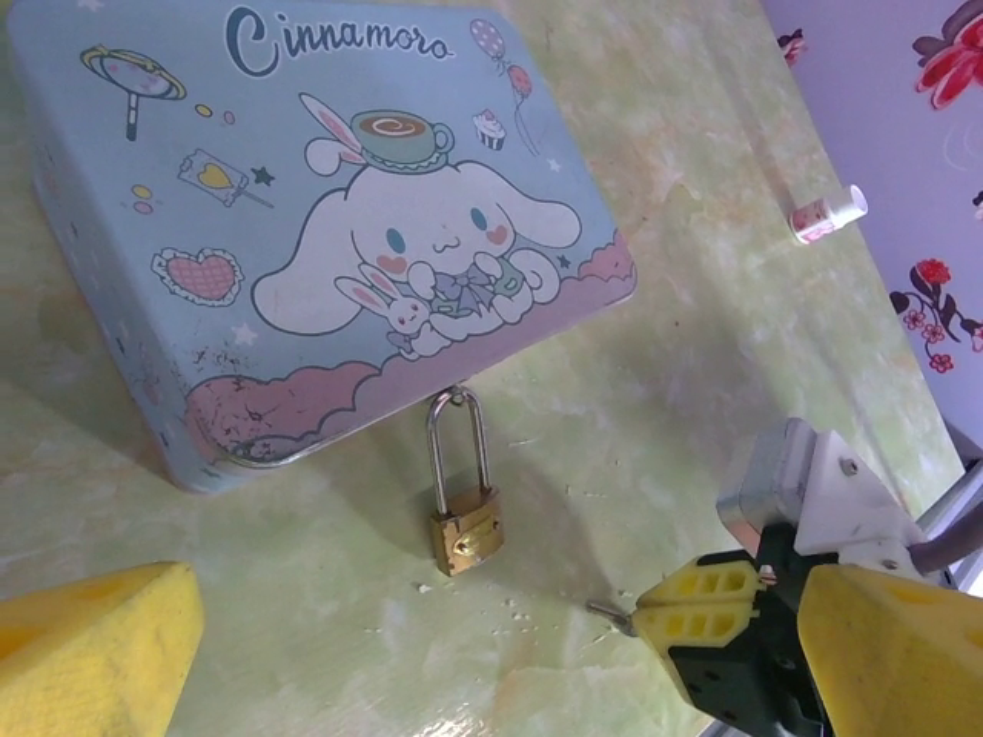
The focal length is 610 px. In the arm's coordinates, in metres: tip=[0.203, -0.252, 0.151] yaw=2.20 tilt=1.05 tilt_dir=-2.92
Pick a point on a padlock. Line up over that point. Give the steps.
Padlock: at (466, 530)
Going straight down, the gripper lands at: (264, 592)
Gap right in the picture ≈ 0.066 m
Gap up in the picture ≈ 0.025 m
Picture right, in the arm's axes = (cos(yaw), sin(yaw)) = (cos(2.20), sin(2.20)) = (-0.589, 0.808)
Picture up, in the arm's axes = (-sin(yaw), cos(yaw)) = (-0.808, -0.589)
Move = gap right × picture right + gap up × picture up = 0.066 × (-0.589, 0.808) + 0.025 × (-0.808, -0.589) = (-0.059, 0.039) m
Target = tip + move = (0.203, -0.252) + (-0.059, 0.039) = (0.144, -0.213) m
Distance to move = √((-0.059)² + 0.039²) = 0.071 m
Lined up before moving (within 0.02 m)? 0.071 ≥ 0.02, so no
